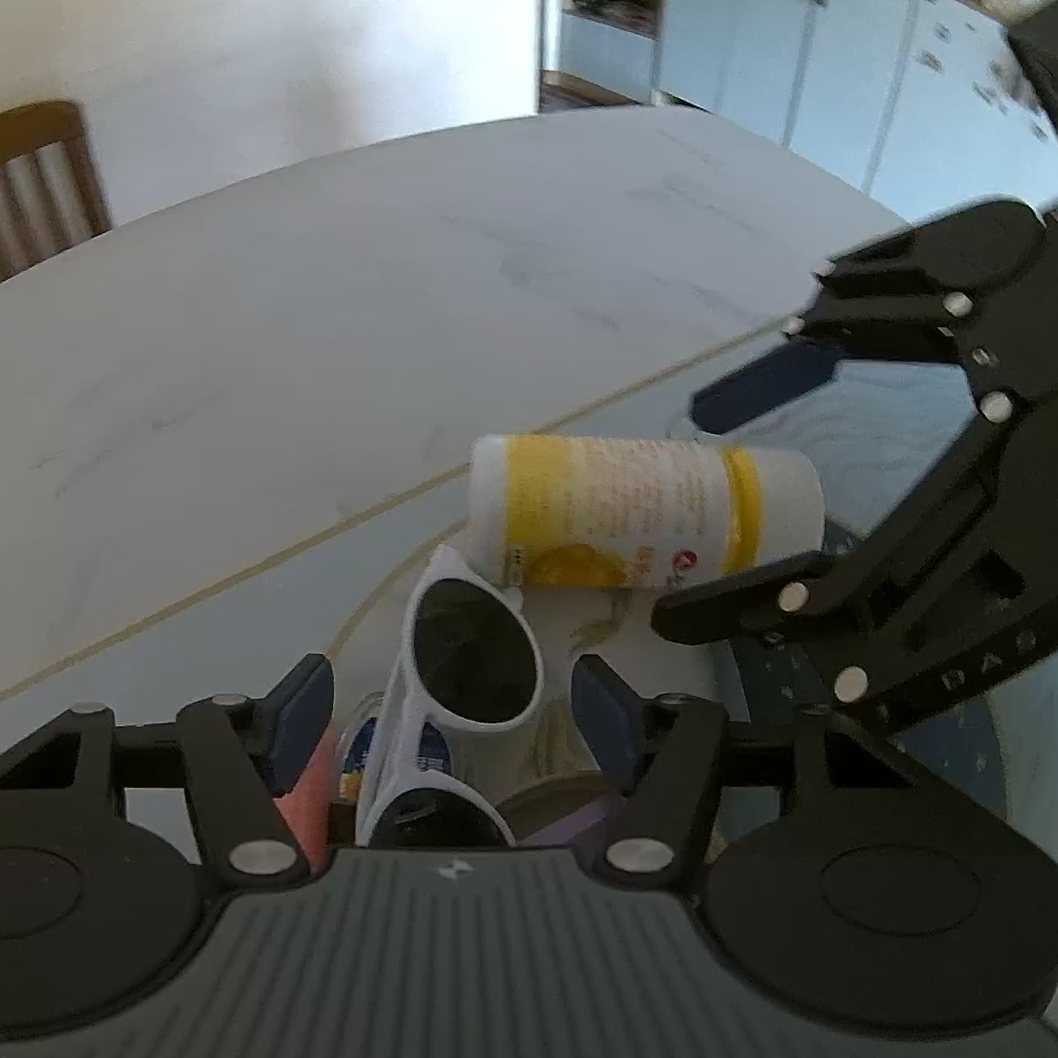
1. To pick up the bottle at (613, 513), how wide is it across, in centimeters? Format: JSON
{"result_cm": 4.2}
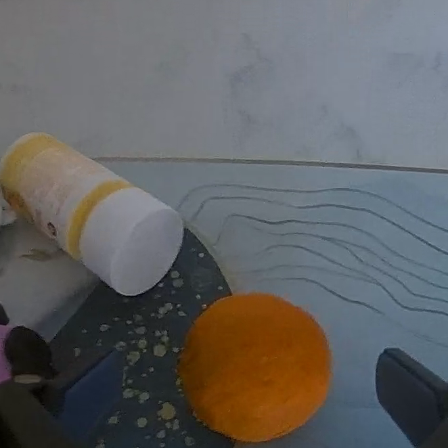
2. To pick up the orange ball at (256, 354), how wide is it across, in centimeters? Format: JSON
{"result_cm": 5.1}
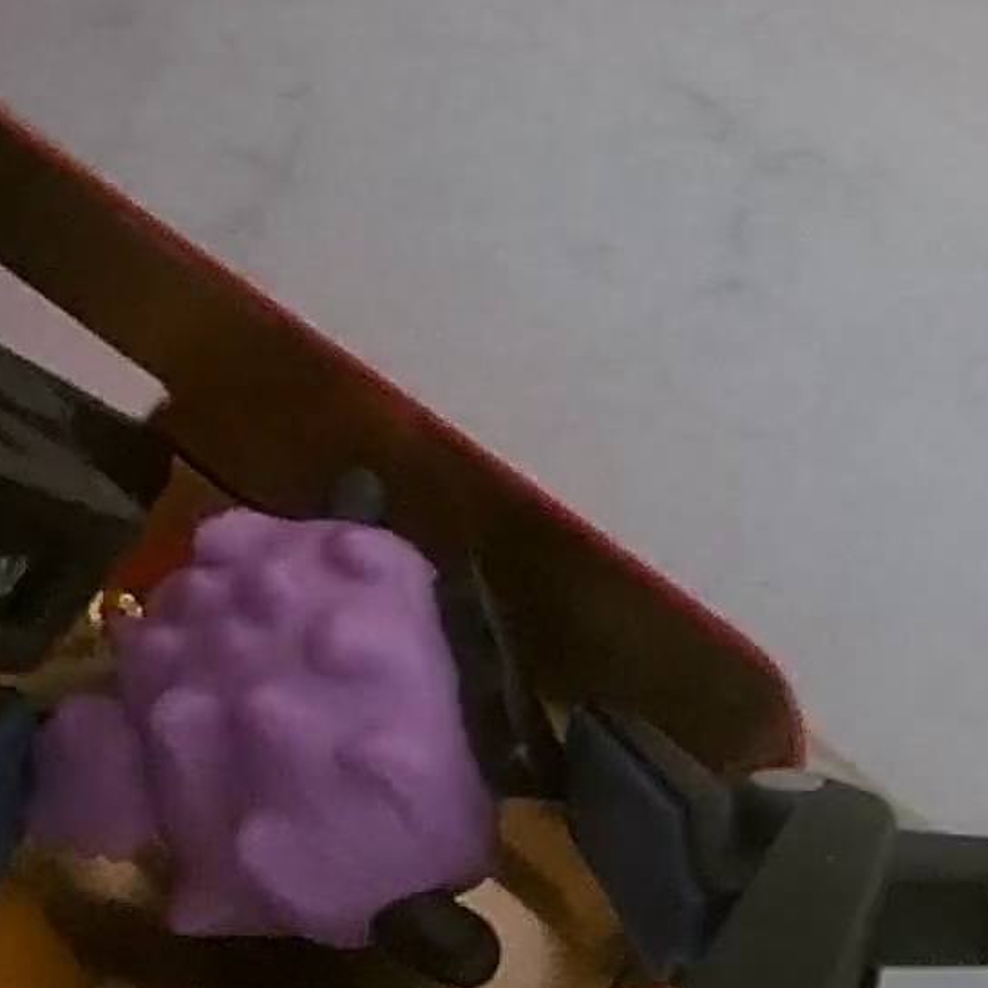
3. To pick up the purple toy at (279, 741), how wide is it across, in centimeters? Format: JSON
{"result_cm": 4.1}
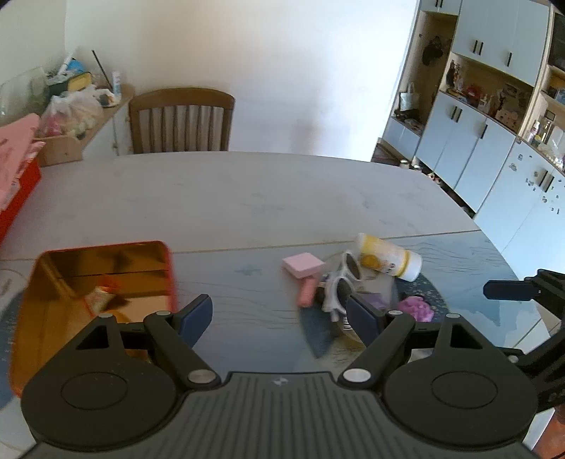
4. To pick up the pink eraser block at (303, 265), how wide is it across, in centimeters? Format: JSON
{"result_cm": 4.6}
